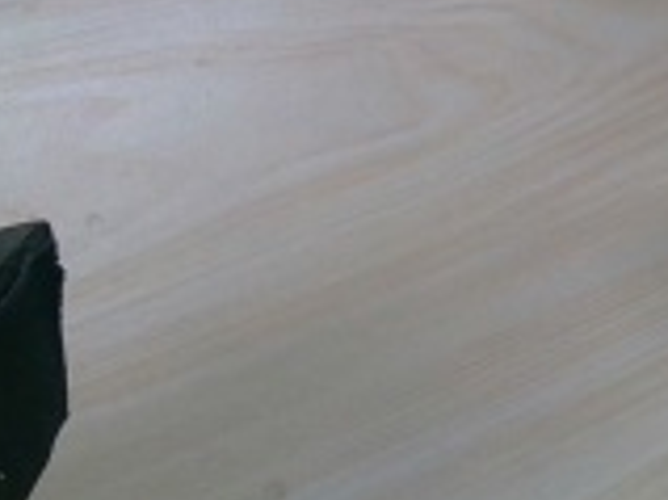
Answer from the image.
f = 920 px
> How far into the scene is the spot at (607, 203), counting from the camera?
29.2 cm
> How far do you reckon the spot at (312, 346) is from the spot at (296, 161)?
5.0 cm
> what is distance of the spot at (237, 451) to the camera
23.7 cm
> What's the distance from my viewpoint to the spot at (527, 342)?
27.6 cm
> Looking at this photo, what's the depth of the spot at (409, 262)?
26.1 cm
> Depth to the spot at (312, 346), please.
24.7 cm
